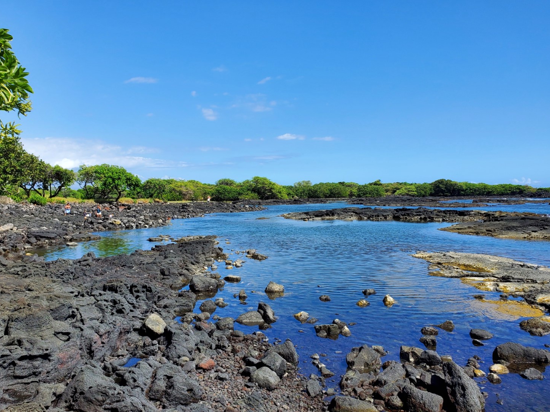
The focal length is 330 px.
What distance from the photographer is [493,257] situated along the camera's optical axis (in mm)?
19911

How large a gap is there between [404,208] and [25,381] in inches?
2564

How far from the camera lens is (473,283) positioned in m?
15.1

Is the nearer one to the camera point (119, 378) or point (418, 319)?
point (119, 378)

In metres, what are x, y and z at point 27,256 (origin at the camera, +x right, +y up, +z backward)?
(-14.16, -2.92, -18.68)

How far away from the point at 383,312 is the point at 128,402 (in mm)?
8763

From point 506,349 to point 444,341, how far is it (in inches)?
58.0

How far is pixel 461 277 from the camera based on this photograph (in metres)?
16.2

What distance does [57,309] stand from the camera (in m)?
8.67

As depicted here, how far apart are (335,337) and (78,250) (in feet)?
72.4

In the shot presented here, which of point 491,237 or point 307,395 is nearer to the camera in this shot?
point 307,395

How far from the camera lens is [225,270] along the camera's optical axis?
1846 centimetres

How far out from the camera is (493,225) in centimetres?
3638

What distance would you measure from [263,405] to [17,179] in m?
55.4

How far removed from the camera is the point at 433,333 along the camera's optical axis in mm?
9770

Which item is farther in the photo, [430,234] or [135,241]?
[430,234]

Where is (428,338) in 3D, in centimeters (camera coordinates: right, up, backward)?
(427, -371, -914)

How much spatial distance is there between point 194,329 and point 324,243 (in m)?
19.8

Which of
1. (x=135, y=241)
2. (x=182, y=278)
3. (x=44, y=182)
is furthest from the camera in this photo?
(x=44, y=182)

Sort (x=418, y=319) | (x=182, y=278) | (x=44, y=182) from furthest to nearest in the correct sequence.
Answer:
(x=44, y=182) > (x=182, y=278) > (x=418, y=319)

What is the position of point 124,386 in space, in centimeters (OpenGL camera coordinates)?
(-304, -366, -663)

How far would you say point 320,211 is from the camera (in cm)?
5965

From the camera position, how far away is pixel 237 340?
9503 mm
